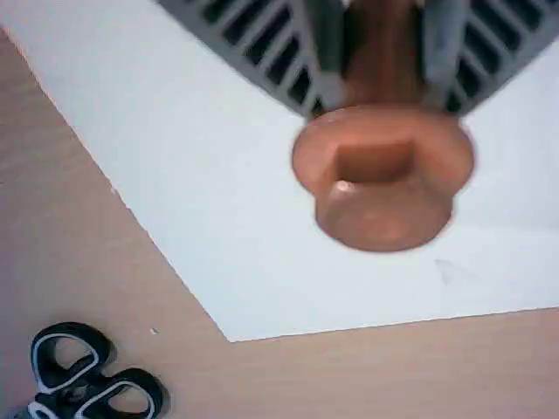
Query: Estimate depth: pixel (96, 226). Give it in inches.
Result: 9.2 in
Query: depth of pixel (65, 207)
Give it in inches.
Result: 9.1 in
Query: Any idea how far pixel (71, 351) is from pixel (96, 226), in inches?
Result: 2.7 in
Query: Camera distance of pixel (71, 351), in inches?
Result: 8.1 in
